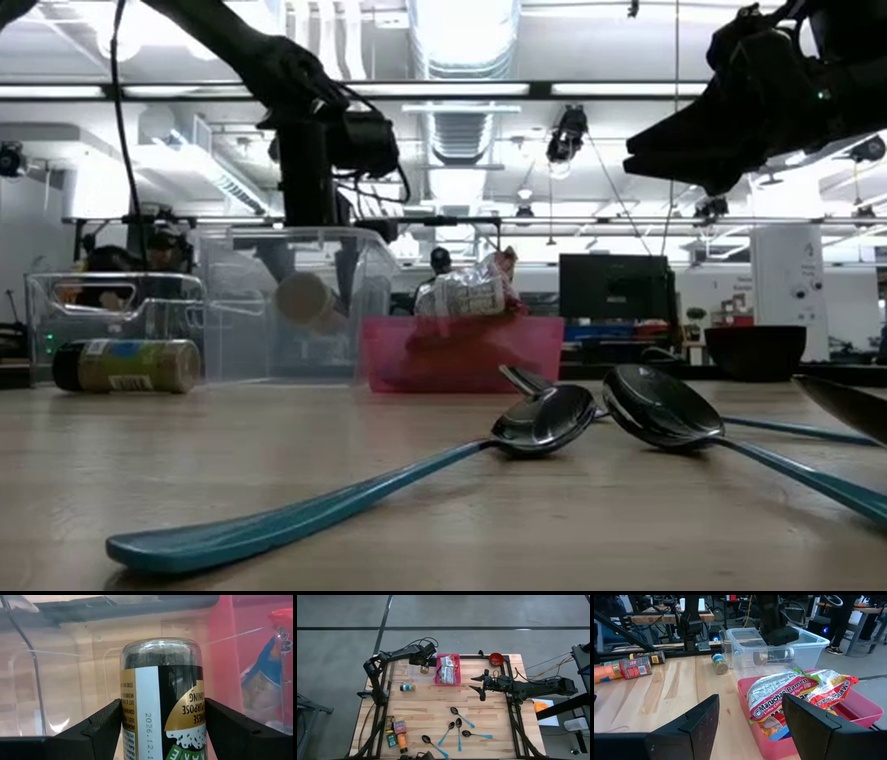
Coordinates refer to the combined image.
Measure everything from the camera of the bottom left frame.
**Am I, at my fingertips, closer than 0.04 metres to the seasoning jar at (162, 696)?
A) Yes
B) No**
A)

